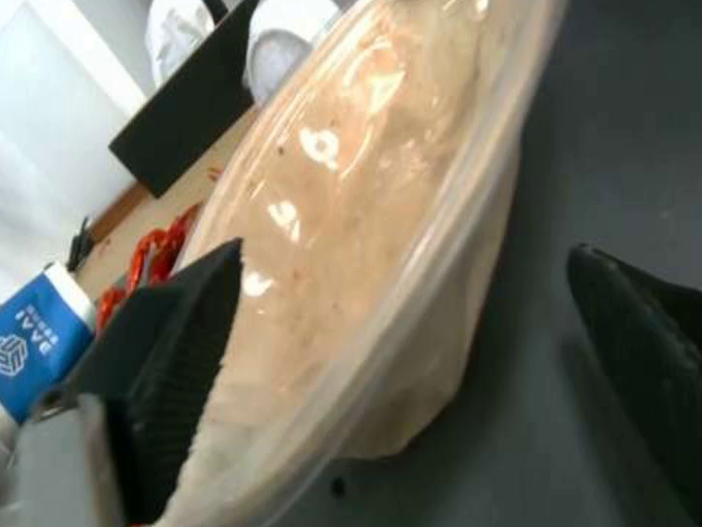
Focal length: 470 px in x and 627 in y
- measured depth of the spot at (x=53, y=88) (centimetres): 65
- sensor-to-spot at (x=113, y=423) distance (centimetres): 8
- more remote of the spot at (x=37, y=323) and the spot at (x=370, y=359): spot at (x=37, y=323)
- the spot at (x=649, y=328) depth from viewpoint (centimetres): 10
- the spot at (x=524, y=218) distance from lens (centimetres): 18
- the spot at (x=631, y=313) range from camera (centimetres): 10
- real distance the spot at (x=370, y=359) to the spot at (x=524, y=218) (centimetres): 11
